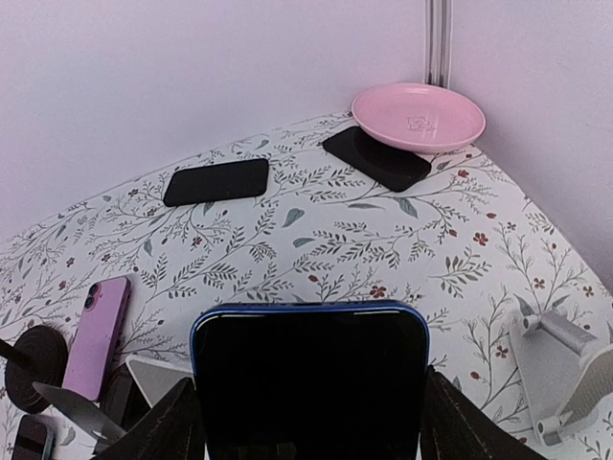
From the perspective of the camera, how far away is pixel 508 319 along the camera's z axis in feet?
0.818

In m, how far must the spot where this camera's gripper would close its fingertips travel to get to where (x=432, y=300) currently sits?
0.216

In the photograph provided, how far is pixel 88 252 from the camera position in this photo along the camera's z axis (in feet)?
1.274

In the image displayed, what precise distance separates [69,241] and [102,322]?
0.674ft

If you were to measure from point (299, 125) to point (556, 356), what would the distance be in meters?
0.463

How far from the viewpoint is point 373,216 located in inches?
13.97

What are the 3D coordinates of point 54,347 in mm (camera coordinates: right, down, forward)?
(-288, 135, 276)

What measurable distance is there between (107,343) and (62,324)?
108 millimetres

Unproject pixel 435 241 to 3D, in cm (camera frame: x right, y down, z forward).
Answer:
(13.1, 1.4, 31.9)

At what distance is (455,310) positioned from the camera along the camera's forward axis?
0.267 meters

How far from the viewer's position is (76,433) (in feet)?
0.732

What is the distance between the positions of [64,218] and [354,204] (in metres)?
0.478

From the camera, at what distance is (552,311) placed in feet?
0.712

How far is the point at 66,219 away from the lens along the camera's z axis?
45.0cm

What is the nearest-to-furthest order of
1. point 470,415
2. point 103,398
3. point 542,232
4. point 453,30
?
point 470,415, point 103,398, point 542,232, point 453,30

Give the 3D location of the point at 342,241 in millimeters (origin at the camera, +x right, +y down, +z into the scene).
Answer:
(36, 13, 339)

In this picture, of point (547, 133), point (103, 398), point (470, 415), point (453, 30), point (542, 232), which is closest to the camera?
point (470, 415)

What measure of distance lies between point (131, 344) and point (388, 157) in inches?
14.68

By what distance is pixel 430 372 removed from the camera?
9.0 centimetres

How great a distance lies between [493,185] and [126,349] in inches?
18.03

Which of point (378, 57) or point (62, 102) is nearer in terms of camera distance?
point (62, 102)

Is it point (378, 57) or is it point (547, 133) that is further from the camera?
point (378, 57)

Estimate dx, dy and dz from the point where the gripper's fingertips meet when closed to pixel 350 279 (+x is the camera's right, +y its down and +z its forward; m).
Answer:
(0.039, -0.004, 0.213)

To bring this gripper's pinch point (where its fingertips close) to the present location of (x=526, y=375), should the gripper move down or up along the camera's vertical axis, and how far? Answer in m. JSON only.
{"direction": "down", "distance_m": 0.069}

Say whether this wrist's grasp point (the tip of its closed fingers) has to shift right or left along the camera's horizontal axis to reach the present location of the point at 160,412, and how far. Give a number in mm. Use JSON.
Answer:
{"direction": "left", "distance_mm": 40}

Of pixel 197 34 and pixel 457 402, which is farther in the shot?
pixel 197 34

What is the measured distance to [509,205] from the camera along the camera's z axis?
0.334m
